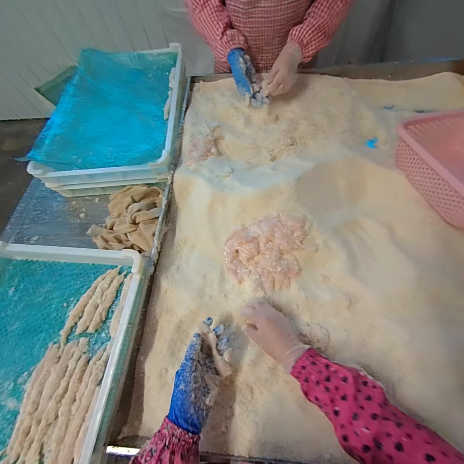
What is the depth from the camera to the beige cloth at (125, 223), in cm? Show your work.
Edge pixels: (87, 230), (156, 230)
Actual size across the line of sight ≈ 18.7 cm
Apparent size = 156 − 87 = 69 px
Focal length ≈ 220 px
Distance = focal length × actual size / apparent size = 220 × 18.7 / 69 = 59.6 cm
